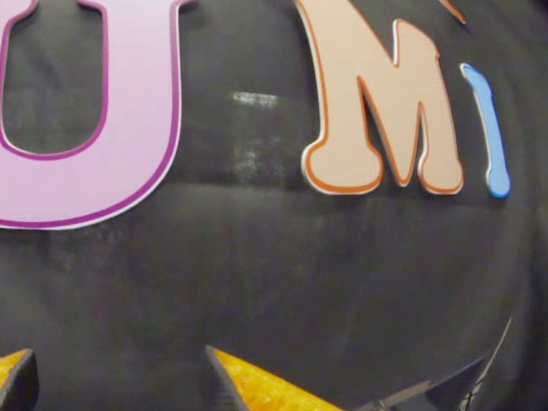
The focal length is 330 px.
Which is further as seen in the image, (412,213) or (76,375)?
(412,213)

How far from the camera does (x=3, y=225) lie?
0.204m

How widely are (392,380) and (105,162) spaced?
0.487m

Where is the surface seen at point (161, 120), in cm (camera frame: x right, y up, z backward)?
(-8.5, 8.0, -25.0)

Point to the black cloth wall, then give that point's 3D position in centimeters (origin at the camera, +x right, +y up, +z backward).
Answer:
(124,286), at (-12.0, -7.8, -24.8)

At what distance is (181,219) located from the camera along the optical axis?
0.875 feet

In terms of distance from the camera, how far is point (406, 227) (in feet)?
1.266

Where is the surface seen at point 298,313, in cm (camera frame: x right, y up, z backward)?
(3.0, -11.8, -31.9)

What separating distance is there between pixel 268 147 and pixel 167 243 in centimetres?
13.1

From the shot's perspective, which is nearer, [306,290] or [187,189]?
[187,189]

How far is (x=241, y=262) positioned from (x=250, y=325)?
0.236ft

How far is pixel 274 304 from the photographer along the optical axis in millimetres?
306

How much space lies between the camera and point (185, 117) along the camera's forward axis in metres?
0.266

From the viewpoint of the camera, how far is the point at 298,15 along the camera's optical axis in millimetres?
325

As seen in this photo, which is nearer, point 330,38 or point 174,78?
point 174,78

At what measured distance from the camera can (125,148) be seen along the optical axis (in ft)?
0.789

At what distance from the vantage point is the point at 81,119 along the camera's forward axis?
230 millimetres

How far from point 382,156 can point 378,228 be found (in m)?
0.087
